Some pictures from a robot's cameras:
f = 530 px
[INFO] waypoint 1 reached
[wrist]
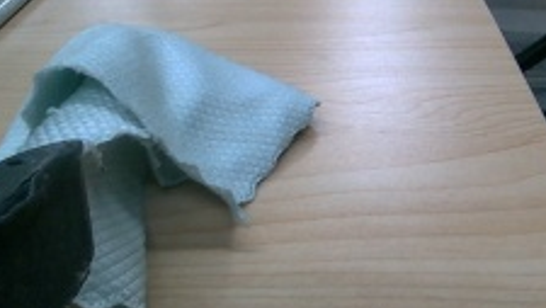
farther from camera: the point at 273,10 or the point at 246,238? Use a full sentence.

Between the point at 246,238 and the point at 273,10, the one that lies farther from the camera is the point at 273,10.

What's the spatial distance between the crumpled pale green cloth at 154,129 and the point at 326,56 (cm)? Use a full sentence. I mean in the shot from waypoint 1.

The 3D distance between the crumpled pale green cloth at 154,129 and the point at 326,56 comes to 12.2 cm.

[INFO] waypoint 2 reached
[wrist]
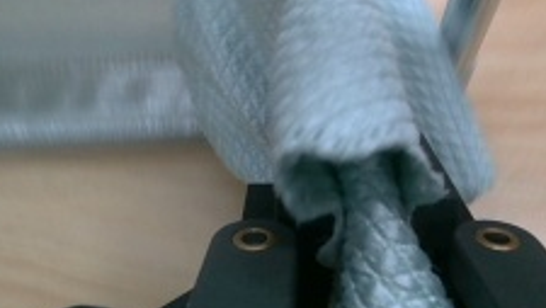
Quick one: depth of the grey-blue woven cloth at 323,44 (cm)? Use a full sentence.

Along the camera's viewing axis, the grey-blue woven cloth at 323,44 is 7.9 cm out.

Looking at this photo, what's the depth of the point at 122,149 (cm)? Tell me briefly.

The point at 122,149 sits 13.8 cm from the camera.

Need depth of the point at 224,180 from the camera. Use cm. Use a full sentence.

The range from the camera to the point at 224,180 is 13.4 cm.

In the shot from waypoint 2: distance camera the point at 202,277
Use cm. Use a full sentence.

Along the camera's viewing axis, the point at 202,277 is 6.6 cm out.

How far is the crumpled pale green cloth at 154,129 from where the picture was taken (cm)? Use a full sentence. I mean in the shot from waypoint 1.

The camera sees the crumpled pale green cloth at 154,129 at a depth of 15.6 cm.

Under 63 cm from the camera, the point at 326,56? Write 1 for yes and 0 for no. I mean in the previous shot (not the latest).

1

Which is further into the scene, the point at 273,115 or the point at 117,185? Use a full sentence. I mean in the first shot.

Of the point at 273,115 and the point at 117,185, the one sitting further away is the point at 273,115.

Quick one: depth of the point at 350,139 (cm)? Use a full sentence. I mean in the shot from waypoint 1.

The camera is separated from the point at 350,139 by 20.4 cm.

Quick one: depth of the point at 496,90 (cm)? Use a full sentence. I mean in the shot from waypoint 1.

The camera is separated from the point at 496,90 by 22.7 cm.

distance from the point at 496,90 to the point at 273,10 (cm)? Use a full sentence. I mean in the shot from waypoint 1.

The point at 496,90 and the point at 273,10 are 13.2 cm apart.

